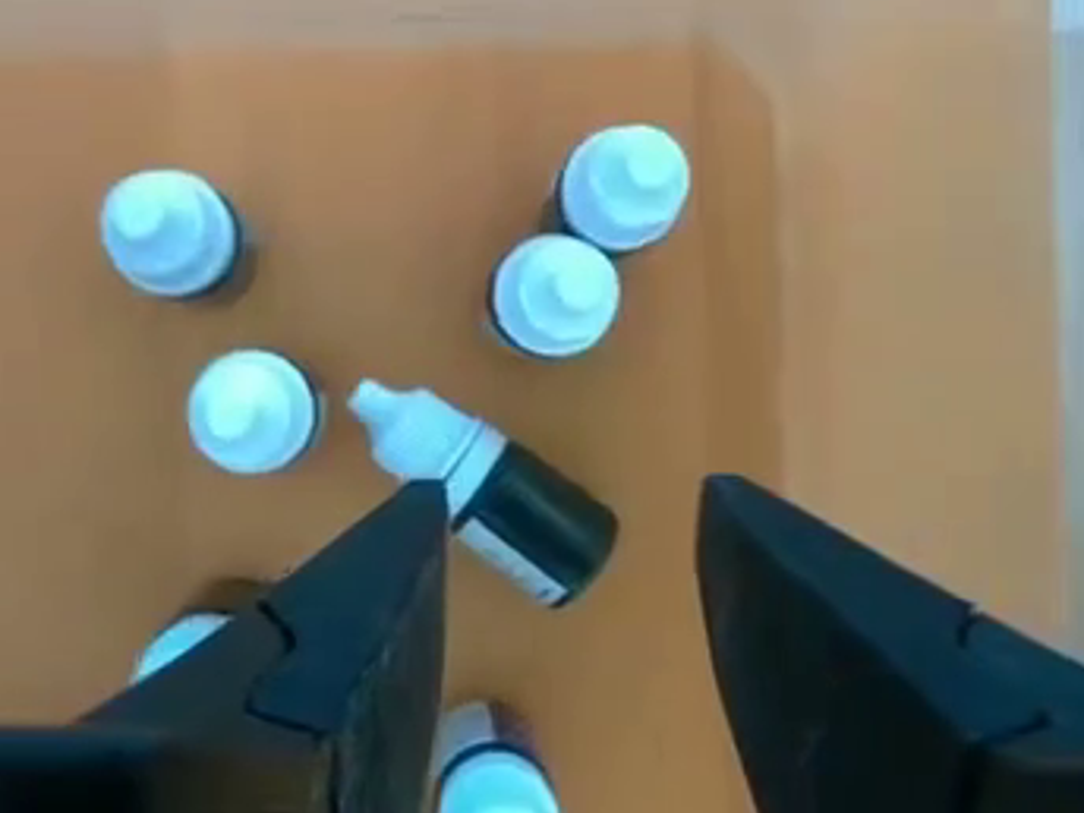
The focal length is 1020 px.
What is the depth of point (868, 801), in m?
0.07
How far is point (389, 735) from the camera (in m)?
0.07
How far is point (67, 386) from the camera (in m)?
0.18
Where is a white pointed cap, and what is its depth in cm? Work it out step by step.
Position in the image: (556, 291)
Endpoints: (493, 296), (619, 296)
Apparent size = 619 - 493 = 126 px
True size ~ 1.8 cm
Depth = focal length * true size / apparent size = 1020 * 1.8 / 126 = 14.6 cm
